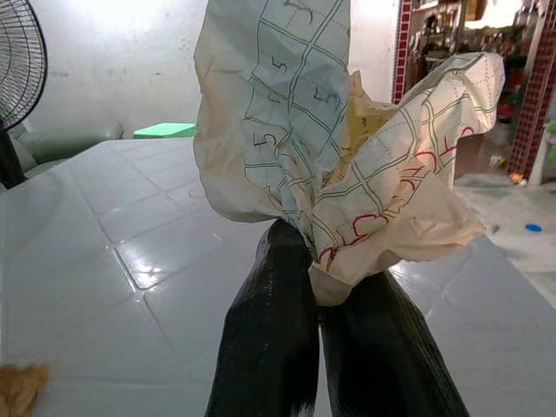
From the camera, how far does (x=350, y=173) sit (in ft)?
0.238

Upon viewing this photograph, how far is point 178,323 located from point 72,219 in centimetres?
31.1

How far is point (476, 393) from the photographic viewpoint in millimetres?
231

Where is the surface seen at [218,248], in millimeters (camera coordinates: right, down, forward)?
(-70, 46, 418)

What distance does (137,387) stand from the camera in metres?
0.250

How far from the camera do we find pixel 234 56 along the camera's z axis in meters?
0.117

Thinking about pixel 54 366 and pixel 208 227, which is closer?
pixel 54 366

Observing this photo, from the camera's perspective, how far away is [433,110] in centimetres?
7.3

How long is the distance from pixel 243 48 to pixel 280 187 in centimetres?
4.9

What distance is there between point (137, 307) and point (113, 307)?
2.4cm

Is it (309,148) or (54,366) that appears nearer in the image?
(309,148)

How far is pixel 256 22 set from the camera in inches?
4.23

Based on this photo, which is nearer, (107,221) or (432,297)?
(432,297)

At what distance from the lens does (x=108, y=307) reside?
33.0 centimetres

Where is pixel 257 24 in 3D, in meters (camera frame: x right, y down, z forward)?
(-0.006, -0.056, 0.107)

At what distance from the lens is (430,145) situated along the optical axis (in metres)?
0.073

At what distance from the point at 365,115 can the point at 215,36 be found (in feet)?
0.201
